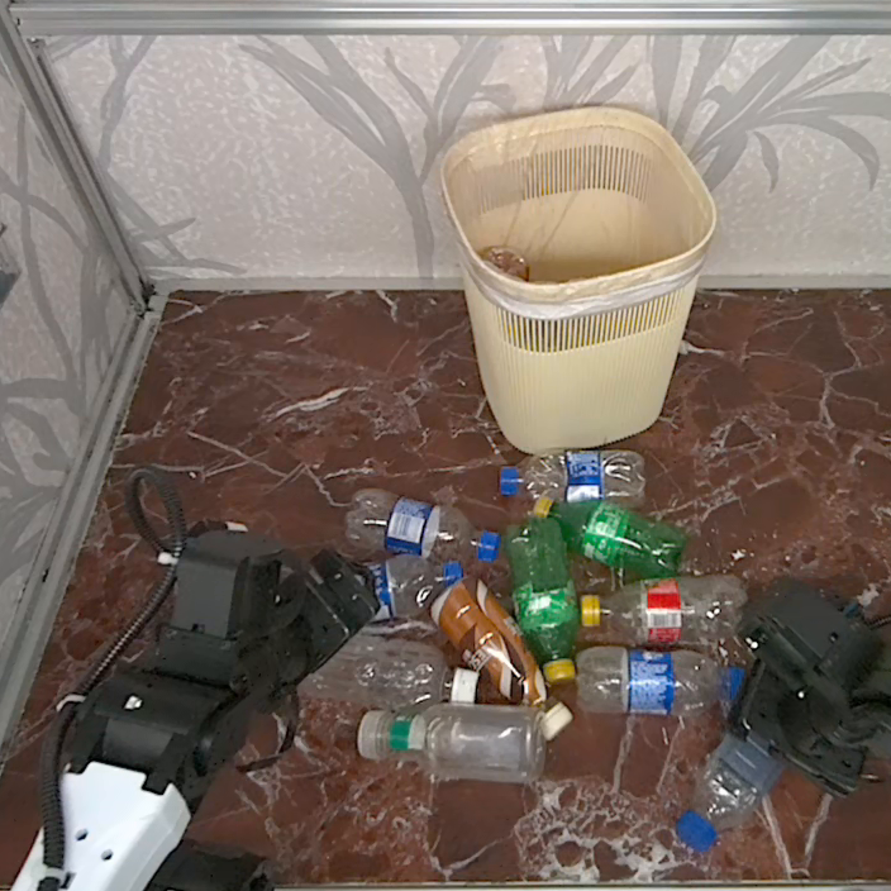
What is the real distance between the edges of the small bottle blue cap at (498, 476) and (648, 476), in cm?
16.5
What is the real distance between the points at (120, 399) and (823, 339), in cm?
88.3
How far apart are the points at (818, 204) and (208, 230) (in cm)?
79.4
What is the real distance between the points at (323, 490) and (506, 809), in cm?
39.5
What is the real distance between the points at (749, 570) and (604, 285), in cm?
36.4
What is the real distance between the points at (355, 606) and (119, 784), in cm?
23.1
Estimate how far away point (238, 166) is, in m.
1.139
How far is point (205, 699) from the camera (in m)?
0.547
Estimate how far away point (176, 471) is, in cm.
106.4
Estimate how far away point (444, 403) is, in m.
1.125
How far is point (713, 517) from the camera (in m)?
1.021
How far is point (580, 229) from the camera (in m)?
1.097
